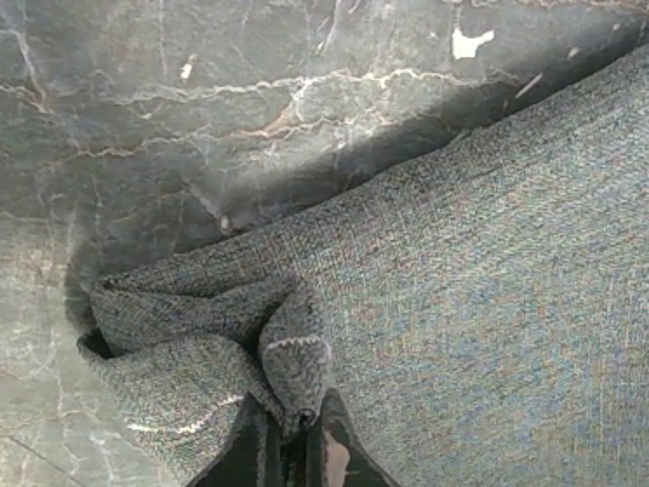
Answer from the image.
Input: Depth reading at the spot at x=246, y=265? In centimetres, please.
Output: The z-distance from the camera to the spot at x=246, y=265 is 16.7cm.
Input: Need depth of the spot at x=53, y=357 from the camera. In centimetres, please.
Output: By my estimate, the spot at x=53, y=357 is 16.3cm from the camera.
Input: Depth reading at the spot at x=237, y=484? In centimetres, please.
Output: The scene depth at the spot at x=237, y=484 is 9.2cm.
Input: What's the distance to the spot at x=428, y=258 from the camera position? In centimetres, please.
Output: Looking through the camera, the spot at x=428, y=258 is about 19.1cm away.
Input: Estimate depth: the spot at x=225, y=468. In centimetres, please.
Output: The spot at x=225, y=468 has a depth from the camera of 9.6cm.
Input: Give me the depth of the spot at x=460, y=423. In centimetres, please.
Output: From the lens, the spot at x=460, y=423 is about 23.9cm away.
Input: More than 9.3cm between the camera and the spot at x=18, y=11? Reply YES or NO.
Output: YES
